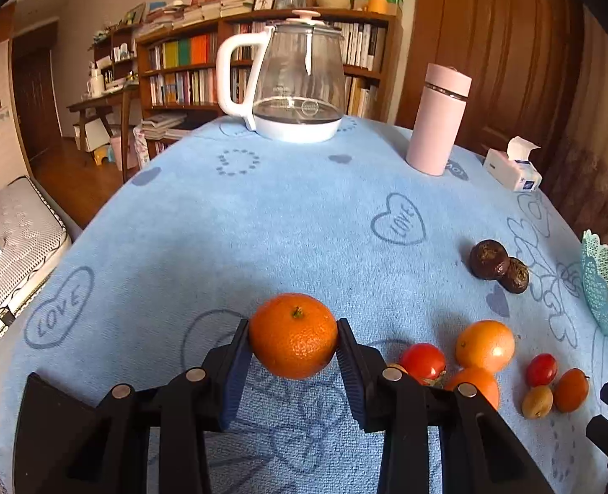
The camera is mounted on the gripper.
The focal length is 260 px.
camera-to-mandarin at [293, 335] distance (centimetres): 9.6
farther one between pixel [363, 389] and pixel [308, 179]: pixel [308, 179]
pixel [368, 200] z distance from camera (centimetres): 25.6
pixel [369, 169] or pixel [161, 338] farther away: pixel [369, 169]
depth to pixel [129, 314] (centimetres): 13.3
